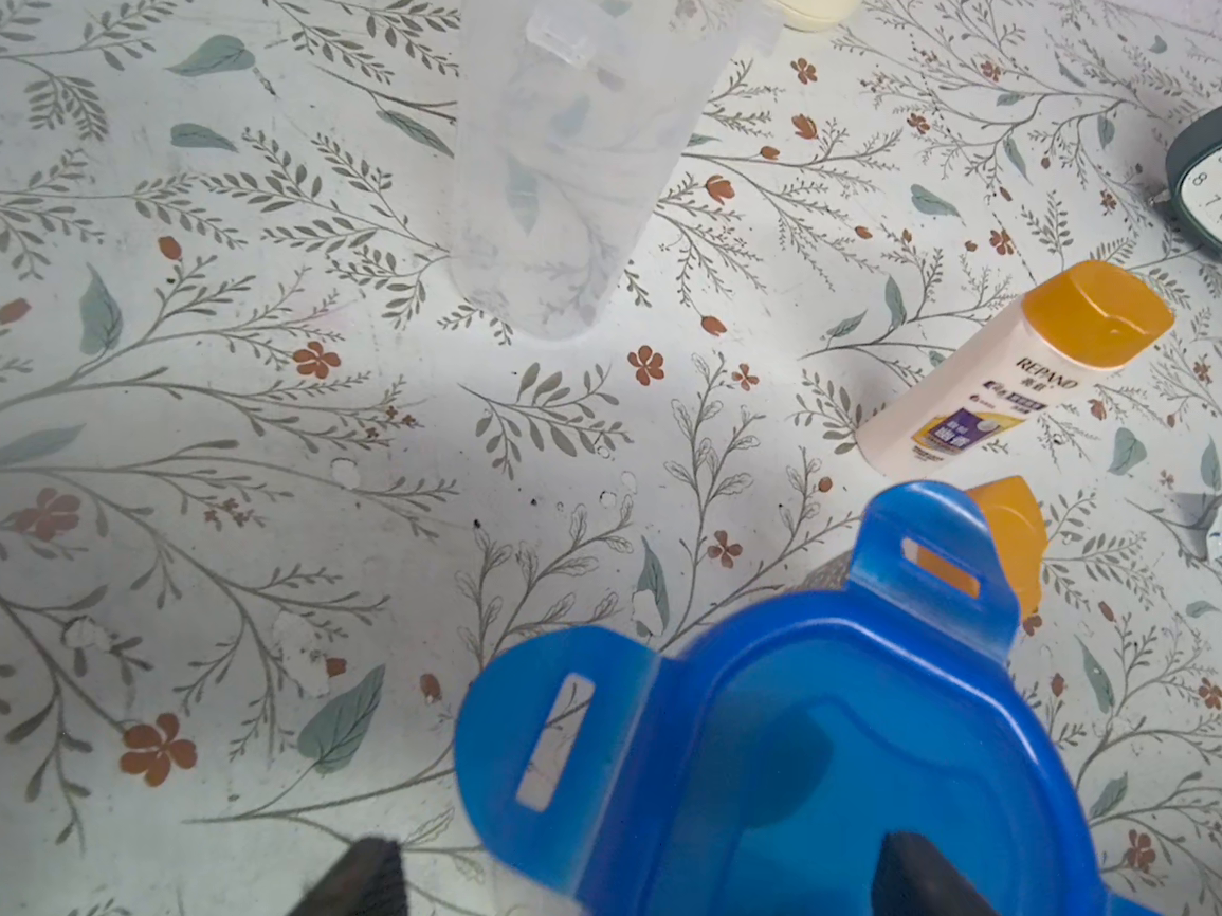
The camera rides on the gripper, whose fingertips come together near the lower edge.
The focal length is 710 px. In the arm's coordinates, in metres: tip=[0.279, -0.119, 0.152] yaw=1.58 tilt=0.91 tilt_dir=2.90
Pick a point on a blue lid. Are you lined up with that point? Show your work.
Blue lid: at (751, 780)
Going straight down, the gripper lands at: (657, 873)
Gap right in the image ≈ 0.013 m
Gap up in the image ≈ 0.011 m
Image right, in the arm's axes = (cos(yaw), sin(yaw)) = (cos(1.58), sin(1.58)) = (-0.009, 1.000)
Image up, in the arm's axes = (-sin(yaw), cos(yaw)) = (-1.000, -0.009)
Move = gap right · image right + gap up · image up = 0.013 · (-0.009, 1.000) + 0.011 · (-1.000, -0.009) = (-0.011, 0.013) m
Goal = tip + move = (0.279, -0.119) + (-0.011, 0.013) = (0.268, -0.106) m
Distance to move = √((-0.011)² + 0.013²) = 0.017 m
Lined up (within 0.02 m)? 0.017 < 0.02, so yes
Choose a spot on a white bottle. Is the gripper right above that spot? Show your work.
White bottle: at (1090, 316)
Going straight down, the gripper lands at: (657, 873)
Gap right in the image ≈ 0.149 m
Gap up in the image ≈ 0.134 m
Image right, in the arm's axes = (cos(yaw), sin(yaw)) = (cos(1.58), sin(1.58)) = (-0.009, 1.000)
Image up, in the arm's axes = (-sin(yaw), cos(yaw)) = (-1.000, -0.009)
Move = gap right · image right + gap up · image up = 0.149 · (-0.009, 1.000) + 0.134 · (-1.000, -0.009) = (-0.135, 0.148) m
Goal = tip + move = (0.279, -0.119) + (-0.135, 0.148) = (0.144, 0.029) m
Distance to move = √((-0.135)² + 0.148²) = 0.200 m
Lined up (within 0.02 m)? 0.200 ≥ 0.02, so no
